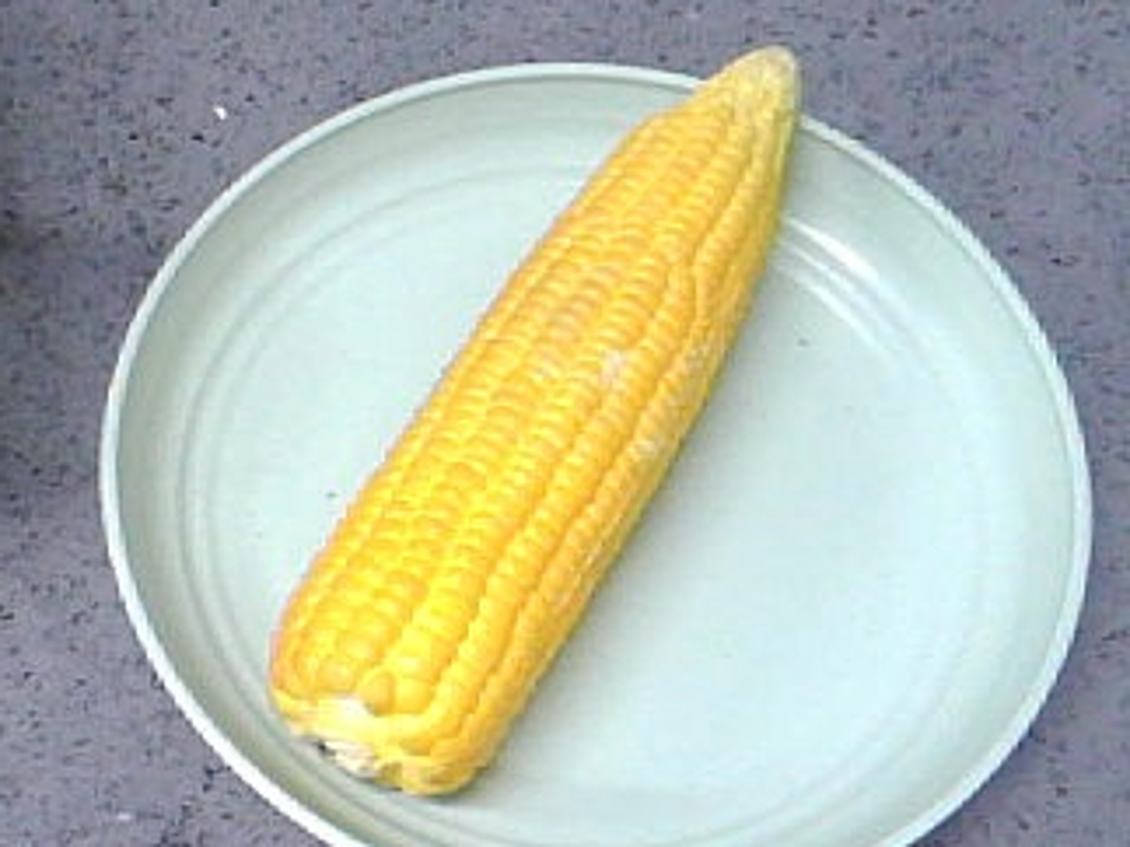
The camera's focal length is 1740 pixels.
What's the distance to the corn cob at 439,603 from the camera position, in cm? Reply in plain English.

Along the camera's viewing axis, the corn cob at 439,603 is 30.9cm out.

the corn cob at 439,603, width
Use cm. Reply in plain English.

The corn cob at 439,603 measures 4.5cm across.

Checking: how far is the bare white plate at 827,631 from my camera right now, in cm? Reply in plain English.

Seen from the camera, the bare white plate at 827,631 lies at a depth of 35.2cm.

